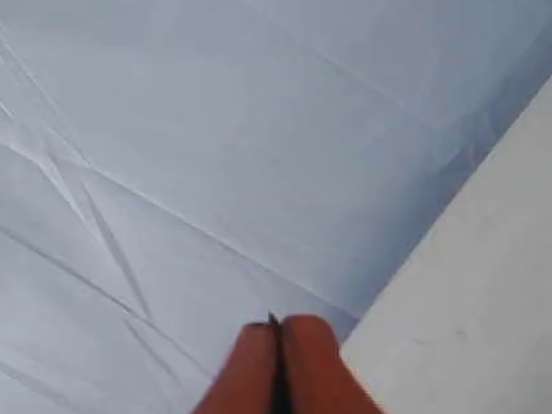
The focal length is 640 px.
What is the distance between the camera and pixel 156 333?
998 millimetres

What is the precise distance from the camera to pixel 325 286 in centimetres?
93.8

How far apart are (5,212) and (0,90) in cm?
18.0

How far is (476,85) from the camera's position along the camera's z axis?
2.659 ft

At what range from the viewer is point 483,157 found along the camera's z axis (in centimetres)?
84.4

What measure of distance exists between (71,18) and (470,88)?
508 millimetres

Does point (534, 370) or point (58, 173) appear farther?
point (58, 173)

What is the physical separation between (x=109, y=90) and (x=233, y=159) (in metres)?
0.18

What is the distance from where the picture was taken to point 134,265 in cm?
94.5

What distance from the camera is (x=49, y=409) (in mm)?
1072

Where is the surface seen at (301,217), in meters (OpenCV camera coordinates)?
(0.035, 0.015, 0.895)

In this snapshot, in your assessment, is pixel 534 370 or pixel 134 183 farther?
pixel 134 183

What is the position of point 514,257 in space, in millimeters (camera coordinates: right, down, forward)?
(228, 49, 620)

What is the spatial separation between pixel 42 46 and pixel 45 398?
0.58 metres

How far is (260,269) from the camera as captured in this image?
93.0 cm

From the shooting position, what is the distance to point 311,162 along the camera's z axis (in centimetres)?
86.1

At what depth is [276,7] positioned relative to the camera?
0.78 metres

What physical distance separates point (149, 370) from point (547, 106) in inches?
27.28

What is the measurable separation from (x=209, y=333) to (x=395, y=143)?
402 mm

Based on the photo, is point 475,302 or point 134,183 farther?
point 134,183

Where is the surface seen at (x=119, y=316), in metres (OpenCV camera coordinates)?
(-0.239, 0.168, 0.992)
